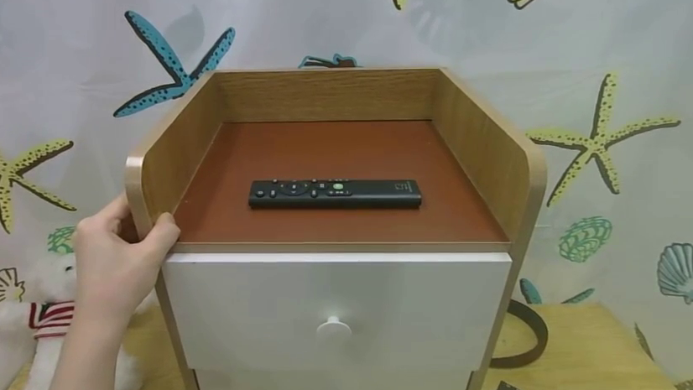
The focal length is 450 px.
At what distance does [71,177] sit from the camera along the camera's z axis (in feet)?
2.031

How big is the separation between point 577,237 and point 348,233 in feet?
1.815

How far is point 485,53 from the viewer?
1.910 feet

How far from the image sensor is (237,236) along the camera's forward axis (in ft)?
1.170

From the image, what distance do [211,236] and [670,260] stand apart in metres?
0.661

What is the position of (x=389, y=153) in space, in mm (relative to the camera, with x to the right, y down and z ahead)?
(46, -50, 495)

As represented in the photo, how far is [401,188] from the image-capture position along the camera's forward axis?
0.405m

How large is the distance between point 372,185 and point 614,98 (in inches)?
16.96

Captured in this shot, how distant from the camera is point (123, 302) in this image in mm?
300

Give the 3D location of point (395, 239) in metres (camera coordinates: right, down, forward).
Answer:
(0.039, 0.039, 0.362)

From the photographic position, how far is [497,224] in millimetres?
380

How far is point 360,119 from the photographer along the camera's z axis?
59.6 centimetres

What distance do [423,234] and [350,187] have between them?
0.261ft

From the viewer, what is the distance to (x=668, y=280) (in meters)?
0.692

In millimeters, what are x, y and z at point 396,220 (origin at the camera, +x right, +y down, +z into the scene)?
(42, 23, 379)

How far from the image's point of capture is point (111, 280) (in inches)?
11.80

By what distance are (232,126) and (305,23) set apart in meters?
0.170

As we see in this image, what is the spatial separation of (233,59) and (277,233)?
32.2 centimetres
